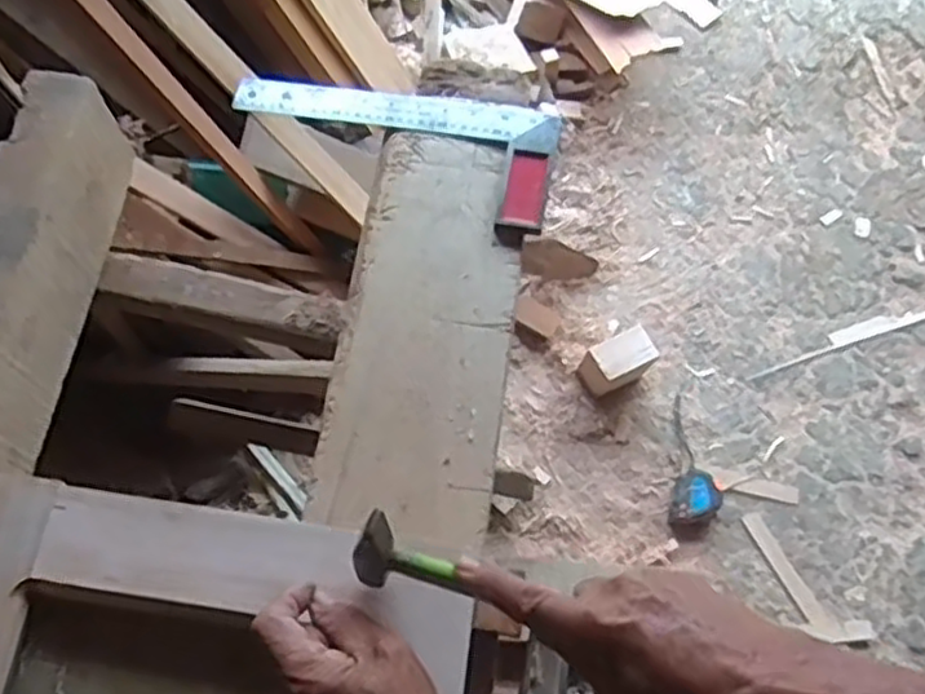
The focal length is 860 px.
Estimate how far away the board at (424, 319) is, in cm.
70.6
